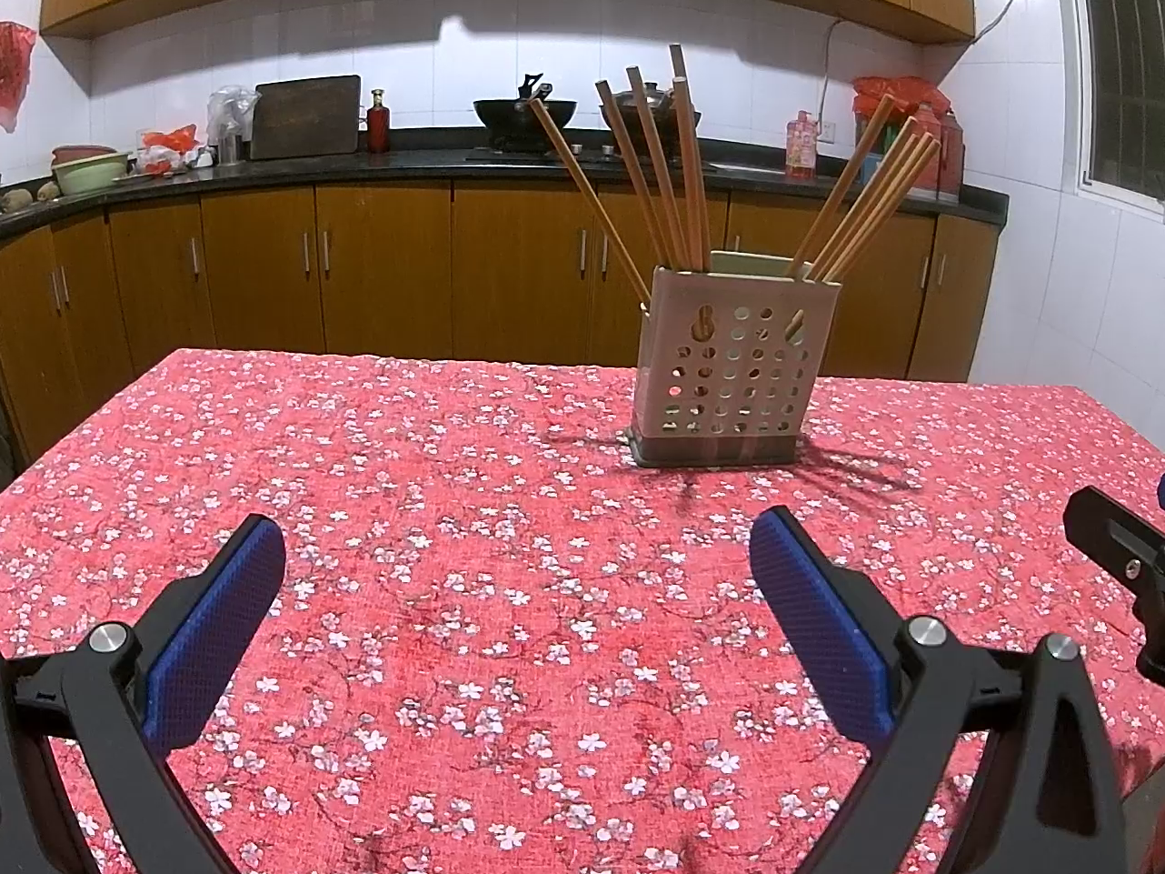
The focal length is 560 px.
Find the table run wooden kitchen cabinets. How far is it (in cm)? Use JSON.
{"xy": [384, 265], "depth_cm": 148.1}
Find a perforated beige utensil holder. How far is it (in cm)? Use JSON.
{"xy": [730, 369], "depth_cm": 35.9}
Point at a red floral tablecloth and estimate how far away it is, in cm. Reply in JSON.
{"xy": [430, 492], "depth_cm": 35.1}
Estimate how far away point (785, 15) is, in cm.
170.5
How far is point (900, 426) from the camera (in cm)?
43.6
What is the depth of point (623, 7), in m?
1.721
